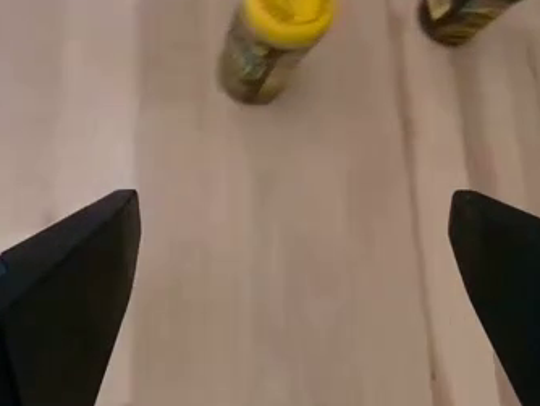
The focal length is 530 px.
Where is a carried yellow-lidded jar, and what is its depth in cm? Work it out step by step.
Pixel: (283, 13)
Endpoints: (235, 15), (312, 46)
Apparent size = √((312 - 235)² + (46 - 15)²) = 83 px
Real size ≈ 4.2 cm
Depth = focal length × real size / apparent size = 530 × 4.2 / 83 = 26.8 cm
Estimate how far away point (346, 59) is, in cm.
38.5
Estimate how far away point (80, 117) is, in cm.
33.8
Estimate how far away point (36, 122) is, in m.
0.332
